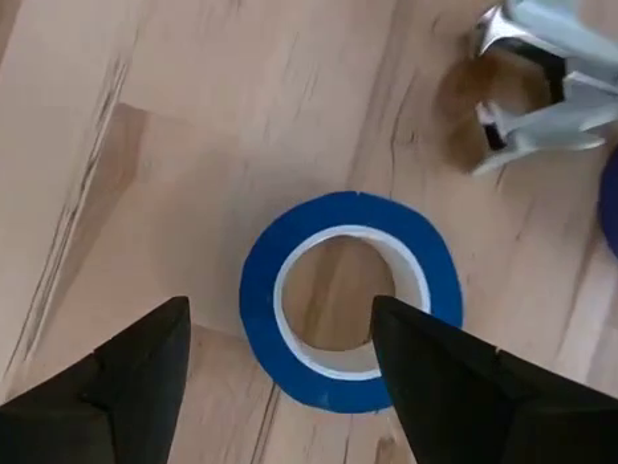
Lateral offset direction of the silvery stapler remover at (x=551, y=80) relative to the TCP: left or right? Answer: right
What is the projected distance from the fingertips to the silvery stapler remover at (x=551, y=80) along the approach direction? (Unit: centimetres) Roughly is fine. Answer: approx. 4 cm
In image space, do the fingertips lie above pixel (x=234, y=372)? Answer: yes
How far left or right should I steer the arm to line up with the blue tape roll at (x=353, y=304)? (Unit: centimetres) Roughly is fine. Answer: right: 2 cm
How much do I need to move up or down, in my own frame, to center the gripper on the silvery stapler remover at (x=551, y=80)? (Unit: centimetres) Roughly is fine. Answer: up: 6 cm
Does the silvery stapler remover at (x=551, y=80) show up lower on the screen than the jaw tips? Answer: no
